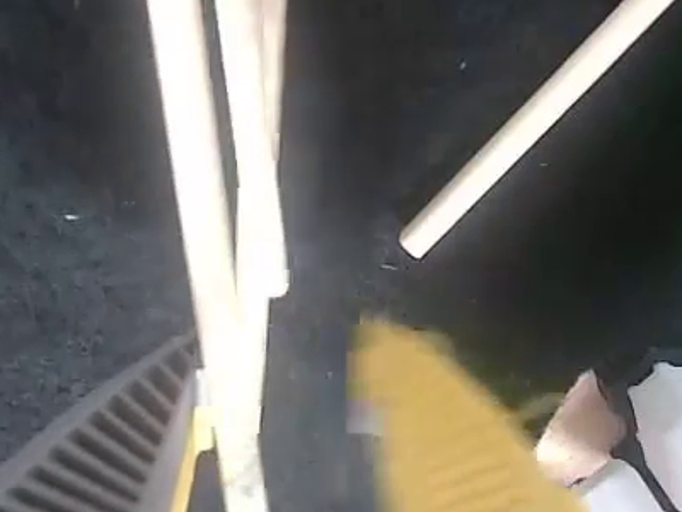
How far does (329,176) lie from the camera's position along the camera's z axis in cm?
13.6

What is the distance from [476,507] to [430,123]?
0.219 feet

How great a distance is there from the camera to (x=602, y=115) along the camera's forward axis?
0.450 feet

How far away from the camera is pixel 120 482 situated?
0.094 metres

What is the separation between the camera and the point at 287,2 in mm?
118

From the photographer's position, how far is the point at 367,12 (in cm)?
12.2

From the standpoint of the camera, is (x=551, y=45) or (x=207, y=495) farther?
(x=207, y=495)

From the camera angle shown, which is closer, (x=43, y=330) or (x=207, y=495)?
(x=43, y=330)

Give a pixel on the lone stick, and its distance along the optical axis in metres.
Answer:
[609, 23], 0.129 metres

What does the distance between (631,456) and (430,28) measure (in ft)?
0.339

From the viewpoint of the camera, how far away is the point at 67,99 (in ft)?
0.401

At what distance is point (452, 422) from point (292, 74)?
0.060 meters

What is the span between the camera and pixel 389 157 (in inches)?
5.33

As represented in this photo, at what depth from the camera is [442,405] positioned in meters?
0.110

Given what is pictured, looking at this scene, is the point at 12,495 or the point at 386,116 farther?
the point at 386,116

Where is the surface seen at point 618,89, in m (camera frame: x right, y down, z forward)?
(0.047, -0.029, 0.135)

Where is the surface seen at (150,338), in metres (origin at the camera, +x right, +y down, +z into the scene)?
(-0.037, 0.016, 0.148)
